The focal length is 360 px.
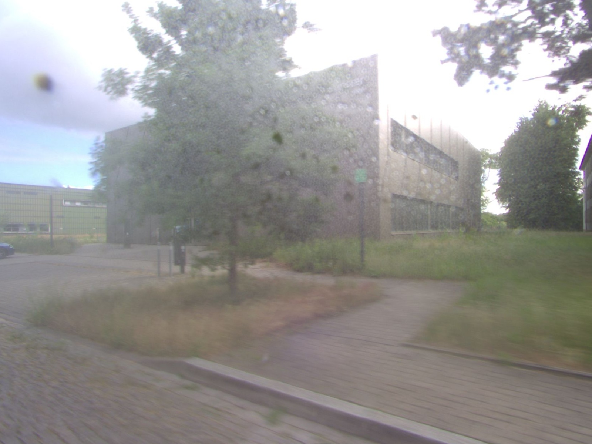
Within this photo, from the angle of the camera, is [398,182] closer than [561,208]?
Yes

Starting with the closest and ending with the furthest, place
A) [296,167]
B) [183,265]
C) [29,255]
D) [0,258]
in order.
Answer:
1. [296,167]
2. [183,265]
3. [0,258]
4. [29,255]

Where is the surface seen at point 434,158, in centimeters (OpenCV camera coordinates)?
(1064, -464, 2723)

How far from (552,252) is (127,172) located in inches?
641

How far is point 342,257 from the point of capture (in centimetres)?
1136

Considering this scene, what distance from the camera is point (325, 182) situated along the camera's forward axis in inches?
252

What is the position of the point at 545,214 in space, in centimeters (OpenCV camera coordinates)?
(2907, -85, 4057)

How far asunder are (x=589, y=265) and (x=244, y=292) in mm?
9748

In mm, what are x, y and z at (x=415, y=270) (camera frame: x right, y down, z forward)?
(3447, 1343, 10233)

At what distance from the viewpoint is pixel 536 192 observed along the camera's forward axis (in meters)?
42.4

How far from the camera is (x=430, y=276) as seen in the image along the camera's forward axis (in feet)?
32.4

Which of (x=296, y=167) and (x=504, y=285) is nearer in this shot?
(x=296, y=167)

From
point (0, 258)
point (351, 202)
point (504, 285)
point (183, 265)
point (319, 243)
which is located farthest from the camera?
point (0, 258)

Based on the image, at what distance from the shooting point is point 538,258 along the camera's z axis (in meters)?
12.4

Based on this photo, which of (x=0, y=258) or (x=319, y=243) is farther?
(x=0, y=258)

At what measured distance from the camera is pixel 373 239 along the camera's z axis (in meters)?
17.1

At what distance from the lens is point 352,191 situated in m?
19.6

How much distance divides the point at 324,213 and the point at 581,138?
166 feet

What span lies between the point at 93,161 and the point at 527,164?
46835 mm

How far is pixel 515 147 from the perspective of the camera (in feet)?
142

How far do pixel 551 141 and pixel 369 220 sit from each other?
3407 cm

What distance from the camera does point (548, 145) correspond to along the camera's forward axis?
40.0 metres

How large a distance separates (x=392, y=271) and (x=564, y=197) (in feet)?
137
